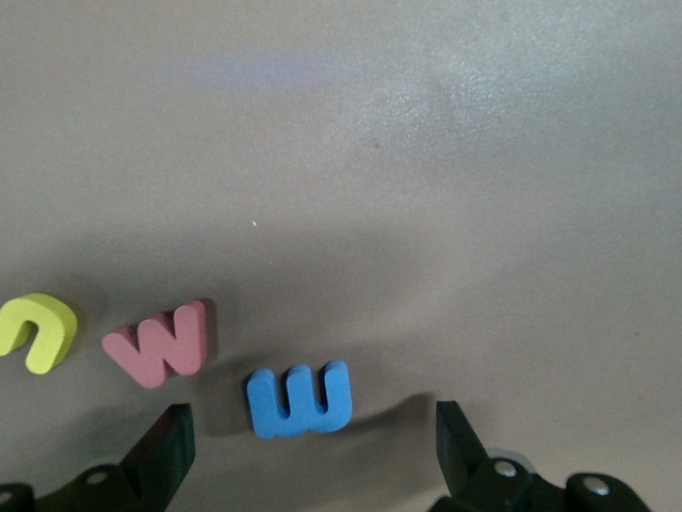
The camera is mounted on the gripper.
[INFO] range offset the spot at pixel (143, 418) behind the spot at pixel (94, 21): 2 cm.
[INFO] the blue letter at pixel (298, 398) to the spot at pixel (94, 21) dist: 14 cm.
[INFO] depth at the blue letter at pixel (298, 398): 15 cm.
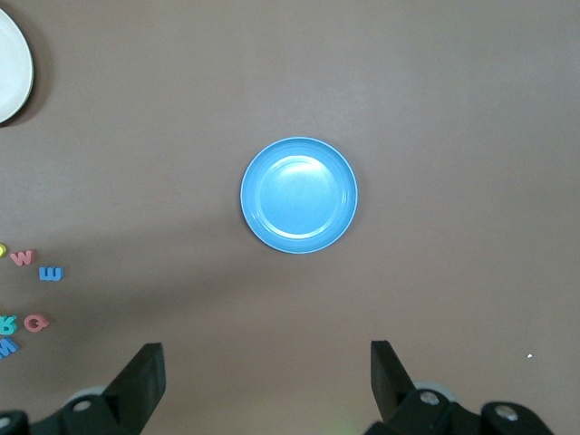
[INFO] the spot at pixel (87, 177) to the blue plate at pixel (299, 195) dist: 36 cm.
[INFO] depth at the blue plate at pixel (299, 195): 61 cm.
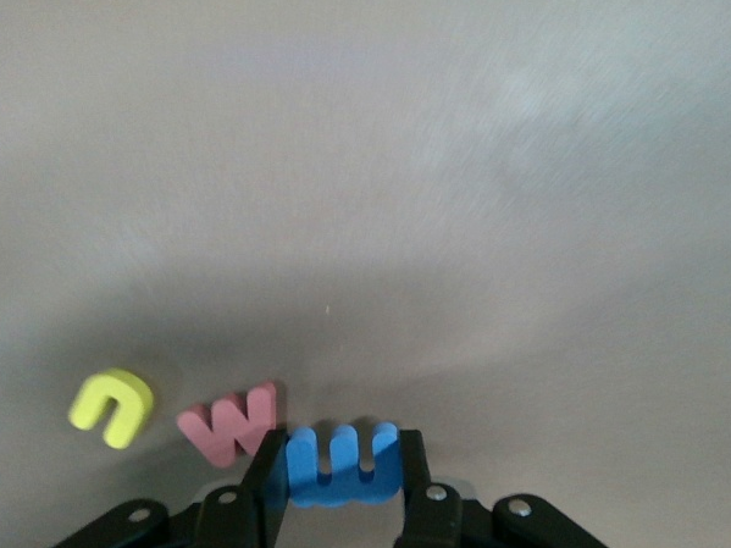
[INFO] the spot at pixel (631, 274) to the blue three-pronged letter at pixel (342, 464) dist: 12 cm.
[INFO] depth at the blue three-pronged letter at pixel (342, 464): 15 cm.
